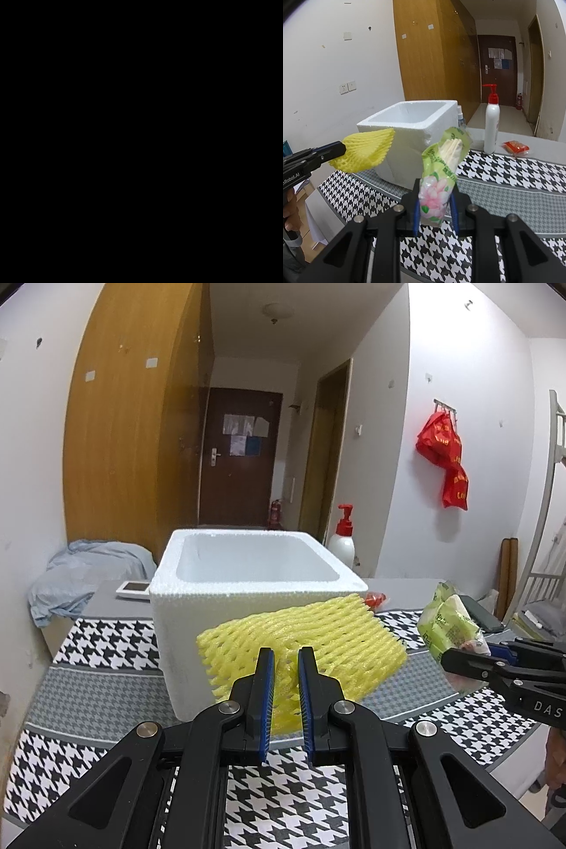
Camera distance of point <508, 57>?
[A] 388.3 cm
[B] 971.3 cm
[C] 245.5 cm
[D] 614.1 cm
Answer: C
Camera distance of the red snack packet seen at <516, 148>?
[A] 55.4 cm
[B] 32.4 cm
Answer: B
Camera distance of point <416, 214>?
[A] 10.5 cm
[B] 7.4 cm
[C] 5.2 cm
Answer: B
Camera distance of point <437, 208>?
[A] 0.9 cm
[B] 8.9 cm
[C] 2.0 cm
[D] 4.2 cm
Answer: B
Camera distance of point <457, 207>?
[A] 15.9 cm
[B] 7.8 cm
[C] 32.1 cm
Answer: B
